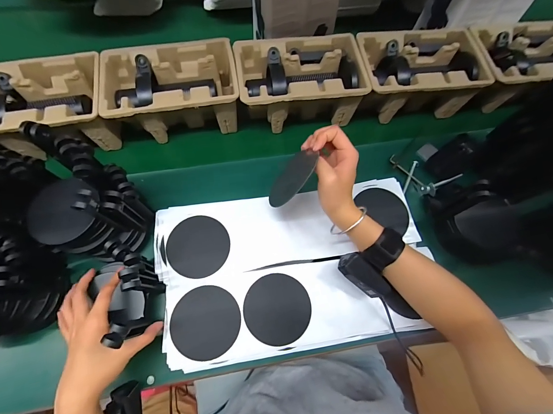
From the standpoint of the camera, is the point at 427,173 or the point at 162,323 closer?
the point at 162,323

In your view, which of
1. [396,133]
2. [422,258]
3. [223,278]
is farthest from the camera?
[396,133]

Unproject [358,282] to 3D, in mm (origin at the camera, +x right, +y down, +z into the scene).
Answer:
(108, 99, 364)

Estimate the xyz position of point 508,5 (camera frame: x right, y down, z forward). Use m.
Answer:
(0.426, -0.371, 0.509)

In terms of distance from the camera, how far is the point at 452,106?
54.7 cm

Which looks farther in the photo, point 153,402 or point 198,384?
point 153,402

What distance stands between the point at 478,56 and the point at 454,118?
120mm

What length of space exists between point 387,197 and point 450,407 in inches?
23.28

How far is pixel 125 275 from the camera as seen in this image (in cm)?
32.7

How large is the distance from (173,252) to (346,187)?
272 millimetres

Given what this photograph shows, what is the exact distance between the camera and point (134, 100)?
18.13 inches

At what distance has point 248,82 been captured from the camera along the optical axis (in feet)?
1.667

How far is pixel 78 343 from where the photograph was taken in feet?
1.083

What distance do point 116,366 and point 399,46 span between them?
0.679 metres

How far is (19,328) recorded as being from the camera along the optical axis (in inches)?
15.16

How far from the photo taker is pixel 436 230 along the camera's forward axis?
488 millimetres

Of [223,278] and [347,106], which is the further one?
[347,106]

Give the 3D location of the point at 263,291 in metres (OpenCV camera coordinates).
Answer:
(-0.018, 0.123, 0.403)

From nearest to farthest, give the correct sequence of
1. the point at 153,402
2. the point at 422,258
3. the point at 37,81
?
1. the point at 422,258
2. the point at 37,81
3. the point at 153,402

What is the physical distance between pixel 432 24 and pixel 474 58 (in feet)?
0.452

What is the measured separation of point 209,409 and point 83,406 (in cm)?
30.4

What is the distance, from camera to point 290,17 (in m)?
0.516

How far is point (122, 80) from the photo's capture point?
20.02 inches
